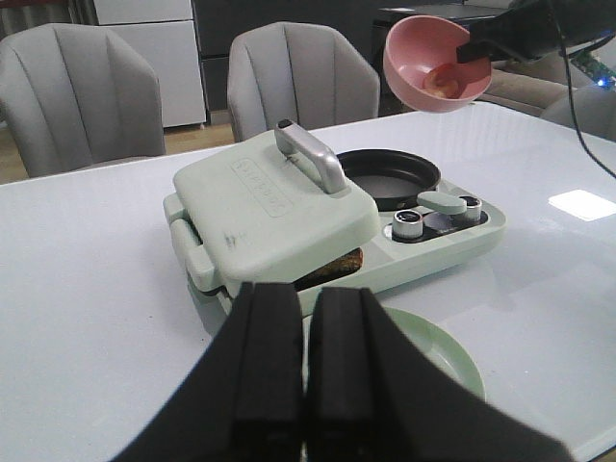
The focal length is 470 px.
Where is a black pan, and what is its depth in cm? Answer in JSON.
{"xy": [392, 175], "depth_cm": 68.8}
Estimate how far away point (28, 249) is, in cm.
63.8
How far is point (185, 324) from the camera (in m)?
0.50
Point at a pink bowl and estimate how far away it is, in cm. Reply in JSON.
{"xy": [422, 42], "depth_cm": 60.3}
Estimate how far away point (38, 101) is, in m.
1.52
